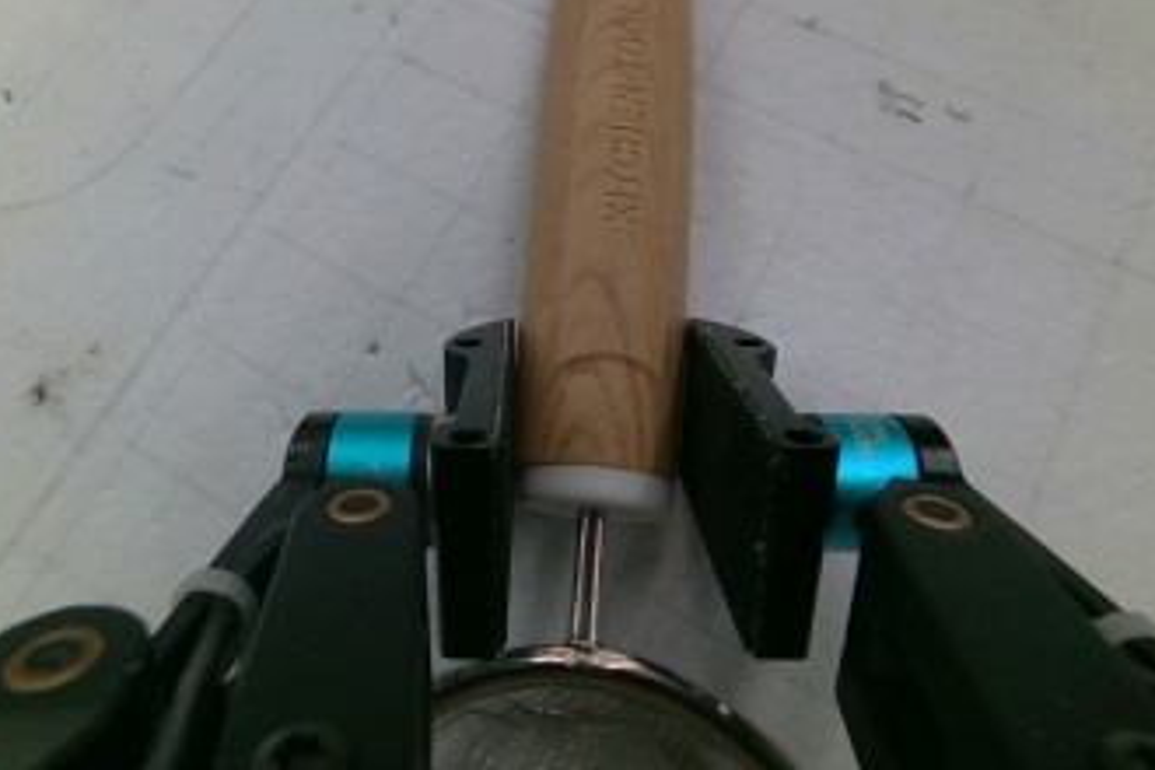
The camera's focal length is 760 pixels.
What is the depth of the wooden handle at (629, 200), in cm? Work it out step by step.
Physical span ≈ 1.9 cm
Endpoints: (538, 194), (688, 205)
Apparent span = √((688 - 538)² + (205 - 194)²) = 150 px
Depth = focal length · physical span / apparent span = 760 · 1.9 / 150 = 9.6 cm
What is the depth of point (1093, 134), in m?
0.124
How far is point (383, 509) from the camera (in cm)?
6.5
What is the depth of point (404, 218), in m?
0.125
